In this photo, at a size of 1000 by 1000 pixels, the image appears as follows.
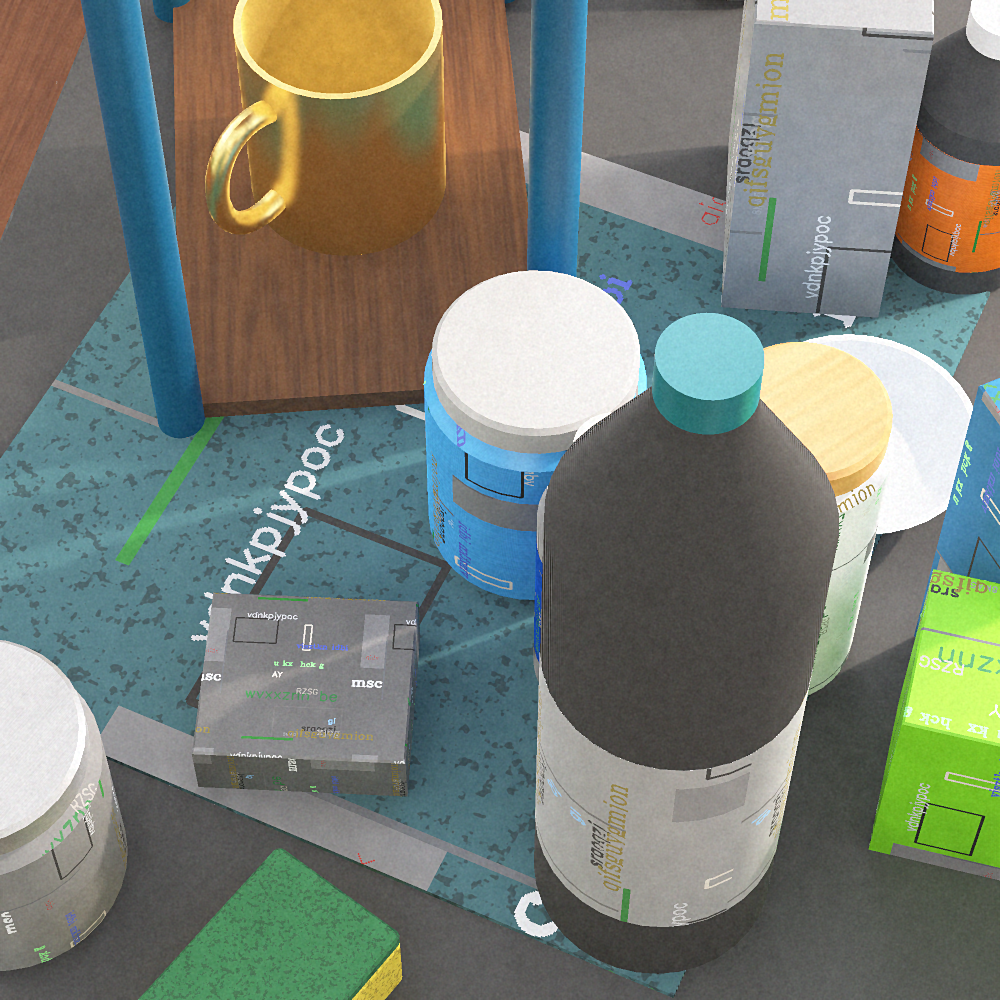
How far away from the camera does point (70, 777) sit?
0.874 m

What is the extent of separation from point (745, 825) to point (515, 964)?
5.11 inches

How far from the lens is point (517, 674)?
100.8 centimetres

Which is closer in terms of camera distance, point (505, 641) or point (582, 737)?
point (582, 737)

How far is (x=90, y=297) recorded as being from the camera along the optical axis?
43.95 inches

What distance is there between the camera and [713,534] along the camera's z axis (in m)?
0.729

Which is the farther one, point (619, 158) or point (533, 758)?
point (619, 158)

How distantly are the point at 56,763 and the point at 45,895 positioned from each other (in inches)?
2.14

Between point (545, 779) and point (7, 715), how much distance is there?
0.186 m

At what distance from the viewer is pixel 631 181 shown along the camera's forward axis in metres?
1.150

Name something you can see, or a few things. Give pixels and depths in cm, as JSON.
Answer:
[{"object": "bottle", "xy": [676, 655], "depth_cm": 75.2}, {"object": "box", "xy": [308, 694], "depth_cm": 97.1}]

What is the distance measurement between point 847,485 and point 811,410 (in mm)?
29

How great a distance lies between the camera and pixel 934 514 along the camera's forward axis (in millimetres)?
1023

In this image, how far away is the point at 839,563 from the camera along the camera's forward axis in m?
0.920

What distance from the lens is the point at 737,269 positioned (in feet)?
3.569

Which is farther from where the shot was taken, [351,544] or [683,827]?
[351,544]

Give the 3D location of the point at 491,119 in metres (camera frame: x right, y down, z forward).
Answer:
(-0.004, -0.170, 1.158)

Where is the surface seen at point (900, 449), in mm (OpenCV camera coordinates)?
(165, -21, 1064)
